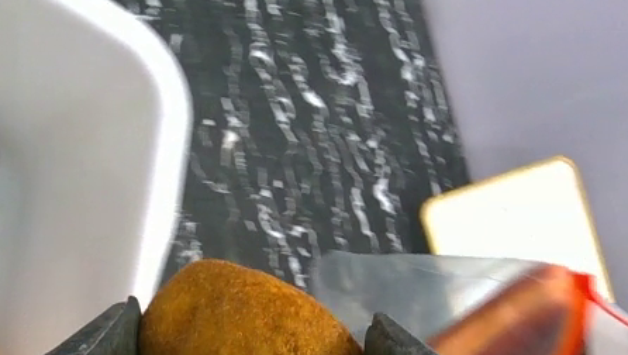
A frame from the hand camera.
[INFO] lens-to-pixel [375, 4] distance: 0.804 meters
[INFO] camera range to pixel [471, 333]: 0.332 meters
[INFO] pixel [42, 45] distance from lens: 0.292 meters
[INFO] pixel [417, 171] distance from viewpoint: 0.774 meters
[INFO] pixel [494, 164] z-depth: 0.897 meters
[INFO] camera range to pixel [534, 6]: 0.879 meters
